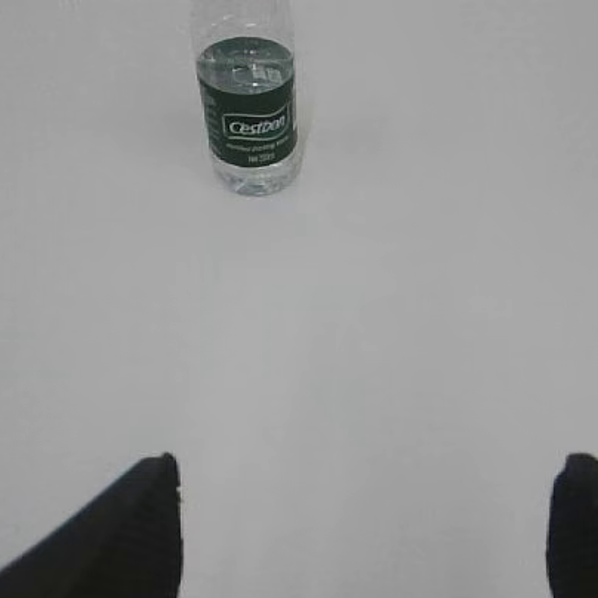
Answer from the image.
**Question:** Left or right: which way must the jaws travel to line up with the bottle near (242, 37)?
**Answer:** It's left for the bottle near (242, 37).

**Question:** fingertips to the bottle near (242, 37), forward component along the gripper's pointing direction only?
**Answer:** Something like 33.4 cm.

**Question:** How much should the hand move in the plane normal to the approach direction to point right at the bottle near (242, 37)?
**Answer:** It's 5.9 cm to the left and 5.3 cm up.

